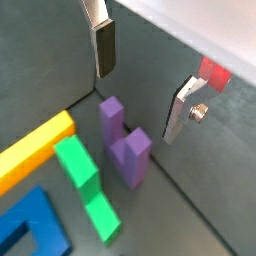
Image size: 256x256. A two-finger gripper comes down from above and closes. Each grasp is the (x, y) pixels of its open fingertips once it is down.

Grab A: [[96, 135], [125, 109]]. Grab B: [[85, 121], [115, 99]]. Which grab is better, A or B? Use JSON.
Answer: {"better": "A", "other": "slips"}

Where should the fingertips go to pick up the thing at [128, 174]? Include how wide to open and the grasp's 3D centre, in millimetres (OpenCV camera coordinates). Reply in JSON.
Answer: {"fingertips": [[97, 138], [132, 117]], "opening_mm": 75, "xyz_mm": [-17, -2, 291]}

